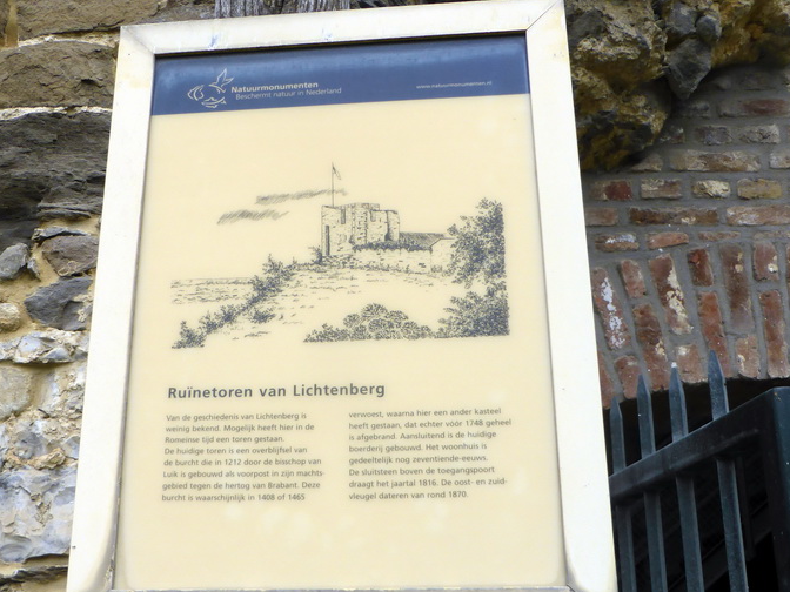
(1) Actual length of the red brick at pixel x=671, y=215, please. [mm]
Solution: About 171 millimetres.
(2) Which is more close to camera, the red brick at pixel x=671, y=215 or the blue header bar at pixel x=343, y=74?
Solution: The blue header bar.
(3) So how long's the blue header bar at pixel x=343, y=74 in mm?
Solution: That's around 327 millimetres.
(4) Find the distance between the blue header bar at pixel x=343, y=74 and the white sign frame at pixel x=564, y=358. [mm]
Solution: Somewhere around 323 millimetres.
(5) What is the true 3D distance from the information sign at pixel x=346, y=336 to the red brick at pixel x=671, y=215 in mm?
Solution: Estimated: 1513 millimetres.
